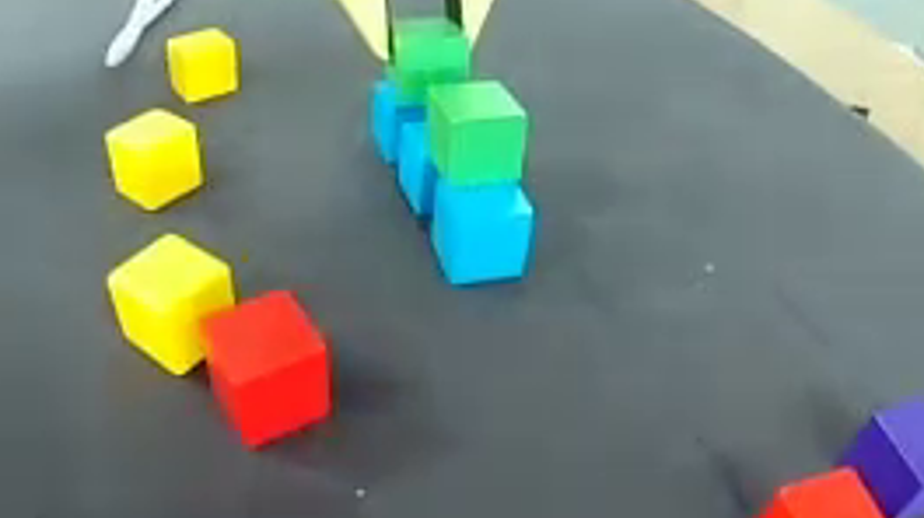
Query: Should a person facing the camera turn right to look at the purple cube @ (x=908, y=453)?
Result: no
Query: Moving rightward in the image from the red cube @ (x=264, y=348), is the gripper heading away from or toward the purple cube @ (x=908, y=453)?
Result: toward
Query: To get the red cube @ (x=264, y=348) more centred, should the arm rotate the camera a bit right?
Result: no
